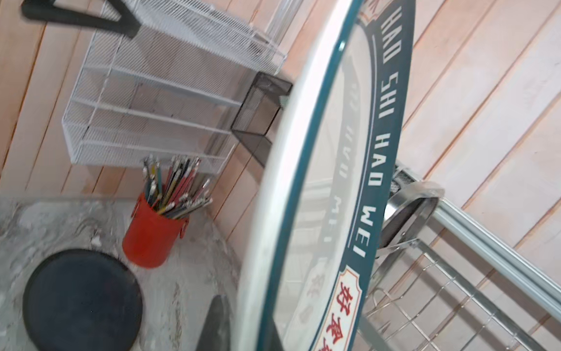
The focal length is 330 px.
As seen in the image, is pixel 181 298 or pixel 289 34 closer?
pixel 181 298

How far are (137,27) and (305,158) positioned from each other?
0.763ft

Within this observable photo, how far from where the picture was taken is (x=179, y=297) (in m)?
0.613

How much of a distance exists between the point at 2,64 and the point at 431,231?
0.743 meters

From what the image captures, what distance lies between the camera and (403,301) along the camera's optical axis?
2.009 feet

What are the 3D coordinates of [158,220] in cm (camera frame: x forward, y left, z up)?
(56.7, 21.7, -7.2)

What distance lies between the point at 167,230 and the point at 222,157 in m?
0.207

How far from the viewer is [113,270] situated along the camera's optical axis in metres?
0.552

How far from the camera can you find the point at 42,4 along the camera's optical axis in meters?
0.192

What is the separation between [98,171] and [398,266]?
24.67 inches

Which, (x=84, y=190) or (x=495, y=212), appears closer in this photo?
(x=495, y=212)

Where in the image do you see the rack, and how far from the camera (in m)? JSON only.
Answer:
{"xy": [475, 320], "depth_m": 0.557}

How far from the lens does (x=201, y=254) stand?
2.394ft

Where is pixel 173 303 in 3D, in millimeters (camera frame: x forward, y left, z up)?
(596, 194, -209)

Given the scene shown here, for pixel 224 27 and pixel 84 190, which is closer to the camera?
pixel 224 27

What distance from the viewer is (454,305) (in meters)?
0.572

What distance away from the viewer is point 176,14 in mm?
507

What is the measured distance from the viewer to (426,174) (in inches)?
23.36
